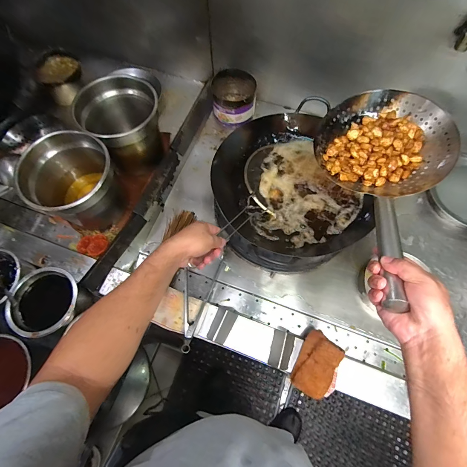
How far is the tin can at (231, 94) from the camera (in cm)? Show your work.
Edge pixels: (233, 68), (233, 126)
Physical size ≈ 20.8 cm
Size in the image = 126 − 68 = 58 px
Focal length ≈ 280 px
Distance from the camera = focal length × physical size / size in the image = 280 × 20.8 / 58 = 100.4 cm
